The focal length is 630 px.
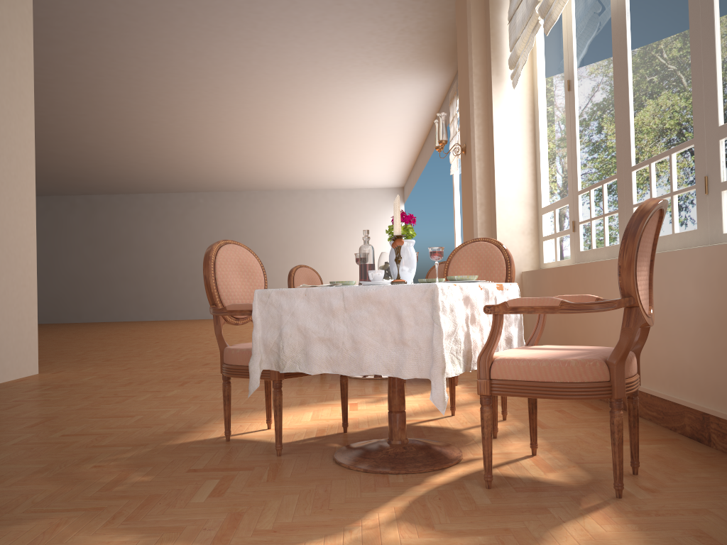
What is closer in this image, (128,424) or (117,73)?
(128,424)

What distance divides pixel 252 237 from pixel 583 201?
16.4 metres

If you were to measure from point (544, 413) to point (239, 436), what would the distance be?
5.13 feet

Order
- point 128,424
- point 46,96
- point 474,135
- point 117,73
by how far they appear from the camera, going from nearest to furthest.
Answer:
1. point 128,424
2. point 474,135
3. point 117,73
4. point 46,96

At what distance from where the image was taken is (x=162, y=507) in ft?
6.44

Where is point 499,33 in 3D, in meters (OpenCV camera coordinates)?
(1.15, -2.08, 5.31)

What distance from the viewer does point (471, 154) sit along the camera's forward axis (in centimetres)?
550

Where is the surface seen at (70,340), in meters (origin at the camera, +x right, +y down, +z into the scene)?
(-5.00, 1.03, 10.75)

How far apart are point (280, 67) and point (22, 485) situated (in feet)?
26.1

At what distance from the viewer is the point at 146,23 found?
7.61m

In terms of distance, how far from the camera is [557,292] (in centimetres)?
435

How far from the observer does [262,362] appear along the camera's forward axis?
7.83ft

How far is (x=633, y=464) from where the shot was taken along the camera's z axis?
7.10 feet

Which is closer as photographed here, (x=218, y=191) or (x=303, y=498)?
(x=303, y=498)

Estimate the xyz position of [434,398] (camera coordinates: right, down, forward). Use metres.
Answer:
(0.22, 0.37, 1.96)

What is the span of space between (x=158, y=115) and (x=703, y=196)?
34.2ft

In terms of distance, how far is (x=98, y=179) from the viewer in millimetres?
17251

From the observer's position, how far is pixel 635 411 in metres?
2.16

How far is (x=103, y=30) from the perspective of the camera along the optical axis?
25.5 ft

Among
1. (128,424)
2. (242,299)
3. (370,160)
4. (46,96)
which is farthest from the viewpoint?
(370,160)

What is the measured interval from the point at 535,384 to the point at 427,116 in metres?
10.6

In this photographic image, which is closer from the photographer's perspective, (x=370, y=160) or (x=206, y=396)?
(x=206, y=396)

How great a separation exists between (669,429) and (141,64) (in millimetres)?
8468
